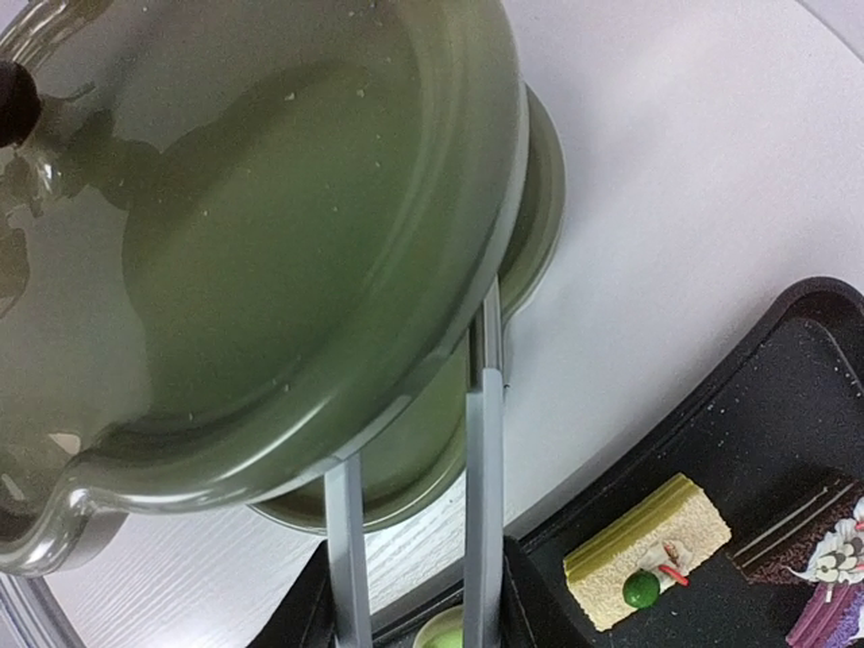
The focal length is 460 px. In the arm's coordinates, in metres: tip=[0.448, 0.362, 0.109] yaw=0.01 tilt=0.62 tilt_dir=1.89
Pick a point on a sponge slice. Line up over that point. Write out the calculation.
Sponge slice: pixel (645, 547)
Where the gripper would land: (468, 475)
Gap right in the image ≈ 0.070 m
Gap up in the image ≈ -0.025 m
Image right, in the arm's axes = (cos(yaw), sin(yaw)) = (cos(0.01), sin(0.01)) = (1.000, 0.010)
Image up, in the arm's axes = (-sin(yaw), cos(yaw)) = (-0.010, 1.000)
Move = gap right · image right + gap up · image up = 0.070 · (1.000, 0.010) + (-0.025) · (-0.010, 1.000) = (0.070, -0.024) m
New position = tip + move = (0.448, 0.362) + (0.070, -0.024) = (0.518, 0.338) m
Distance to move = √(0.070² + (-0.024)²) = 0.074 m
Lined up before moving (within 0.02 m)? 0.074 ≥ 0.02, so no
